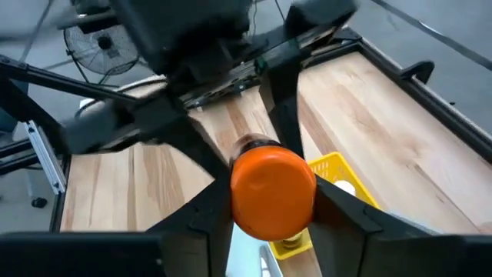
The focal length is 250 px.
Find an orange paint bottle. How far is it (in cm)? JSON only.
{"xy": [274, 191], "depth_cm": 8.6}
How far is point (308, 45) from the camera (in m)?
0.162
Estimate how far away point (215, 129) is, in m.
0.538
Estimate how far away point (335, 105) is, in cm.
52.6
